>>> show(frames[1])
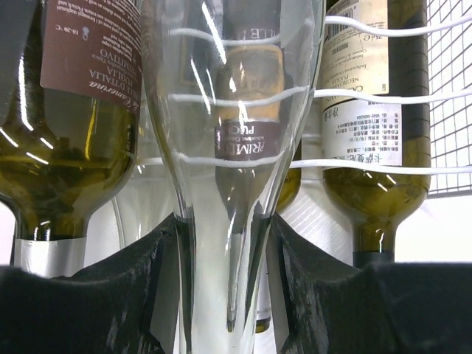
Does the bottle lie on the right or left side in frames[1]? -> right
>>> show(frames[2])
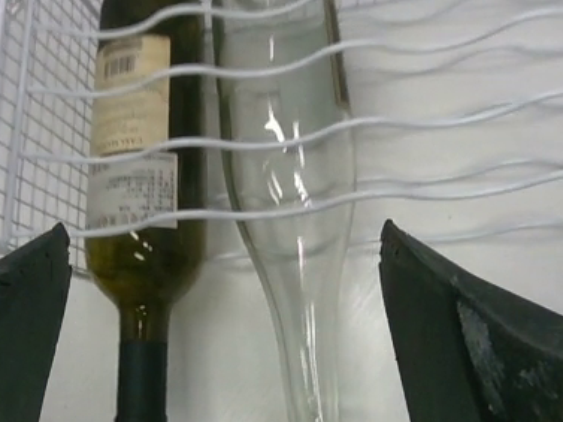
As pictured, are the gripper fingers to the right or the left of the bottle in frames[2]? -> right
